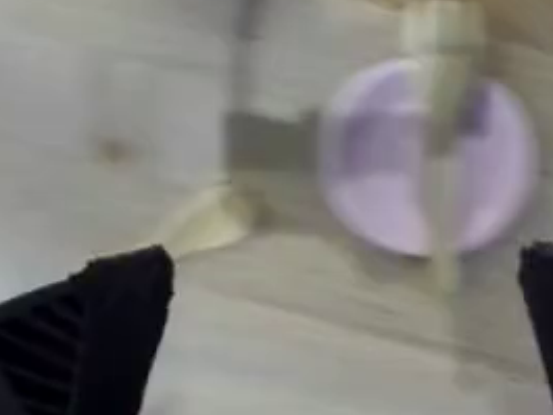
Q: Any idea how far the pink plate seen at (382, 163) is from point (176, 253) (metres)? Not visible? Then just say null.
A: The distance is about 0.097m.
